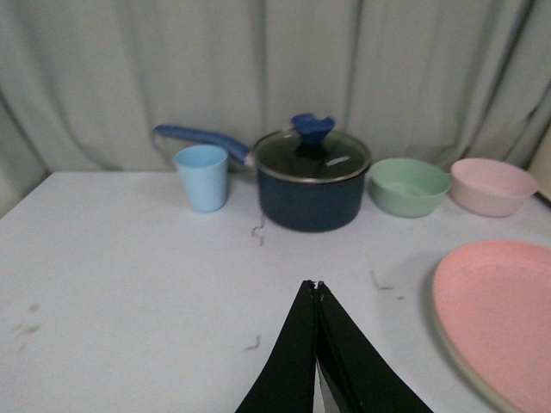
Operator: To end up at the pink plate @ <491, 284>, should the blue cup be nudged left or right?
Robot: Right.
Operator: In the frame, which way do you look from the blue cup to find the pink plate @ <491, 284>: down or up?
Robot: Down.
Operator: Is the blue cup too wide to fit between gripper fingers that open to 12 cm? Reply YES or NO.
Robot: NO.
